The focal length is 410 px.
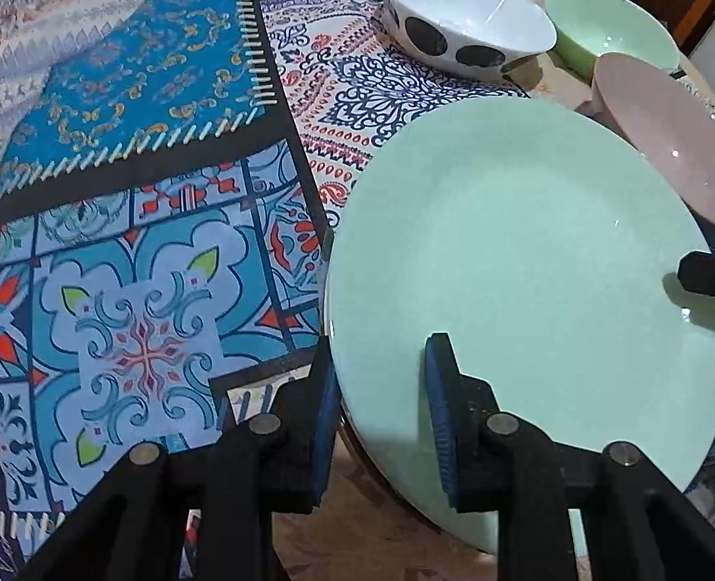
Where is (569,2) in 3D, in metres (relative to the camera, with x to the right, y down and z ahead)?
(0.212, -0.286, 0.288)

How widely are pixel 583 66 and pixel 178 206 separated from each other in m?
0.336

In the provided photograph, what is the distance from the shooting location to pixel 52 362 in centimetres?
15.3

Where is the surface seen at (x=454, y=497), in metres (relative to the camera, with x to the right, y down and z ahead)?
(0.018, 0.041, 0.071)

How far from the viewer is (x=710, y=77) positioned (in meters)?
0.770

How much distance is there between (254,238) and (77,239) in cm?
10.3

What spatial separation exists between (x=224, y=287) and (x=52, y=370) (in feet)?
0.327

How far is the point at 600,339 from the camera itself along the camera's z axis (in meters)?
0.141

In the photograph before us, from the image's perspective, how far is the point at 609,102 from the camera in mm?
221

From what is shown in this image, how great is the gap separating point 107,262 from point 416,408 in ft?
0.544

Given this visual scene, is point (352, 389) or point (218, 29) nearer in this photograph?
point (352, 389)

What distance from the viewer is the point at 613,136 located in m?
0.154

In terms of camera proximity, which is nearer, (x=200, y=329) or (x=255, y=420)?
(x=255, y=420)

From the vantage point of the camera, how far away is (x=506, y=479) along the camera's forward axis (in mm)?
67

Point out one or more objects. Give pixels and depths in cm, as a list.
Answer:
- patchwork tablecloth (123,163): 20.3 cm
- large pink bowl (676,143): 23.1 cm
- small green bowl (610,25): 29.4 cm
- mint green plate (525,295): 14.3 cm

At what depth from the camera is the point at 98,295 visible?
6.75 inches

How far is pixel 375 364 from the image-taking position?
0.112m

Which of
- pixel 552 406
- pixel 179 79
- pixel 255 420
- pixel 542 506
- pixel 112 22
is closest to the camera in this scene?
pixel 542 506
